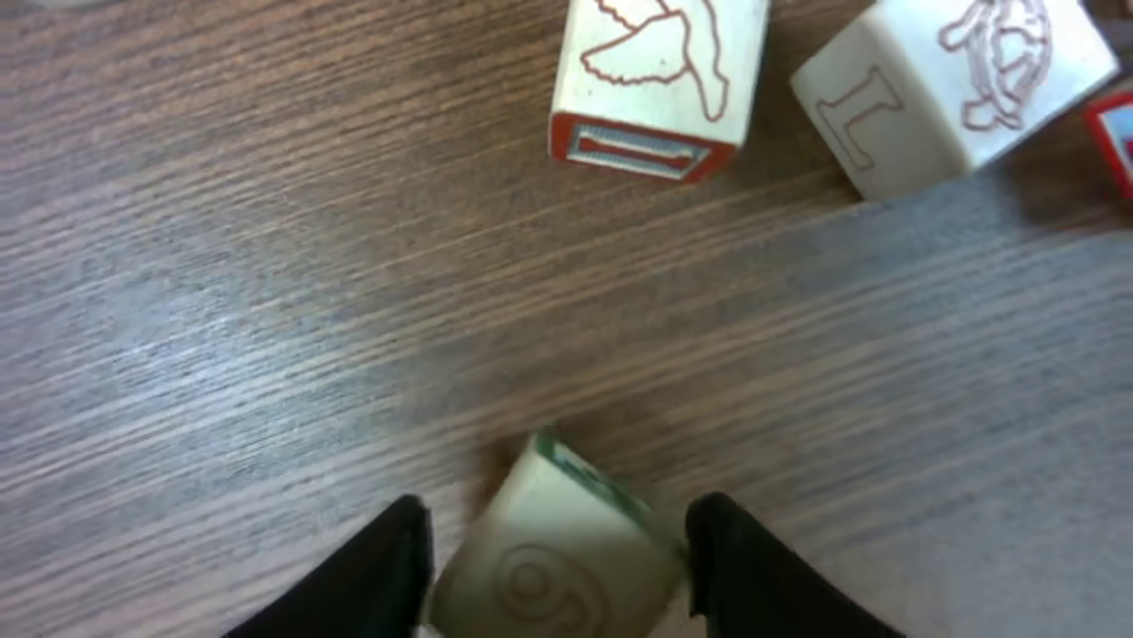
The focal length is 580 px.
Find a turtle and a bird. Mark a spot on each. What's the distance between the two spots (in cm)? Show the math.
Turtle: pixel (949, 89), depth ≈ 8.6 cm
Bird: pixel (655, 73), depth ≈ 8.4 cm
Difference across the image ≈ 4.5 cm
Depth difference = 8.6 - 8.4 = 0.2 cm
Total distance = sqrt(difference across the image^2 + depth difference^2) = sqrt(4.5^2 + 0.2^2) = 4.5 cm
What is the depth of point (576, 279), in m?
0.12
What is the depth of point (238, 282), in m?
0.11
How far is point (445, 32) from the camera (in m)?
0.11
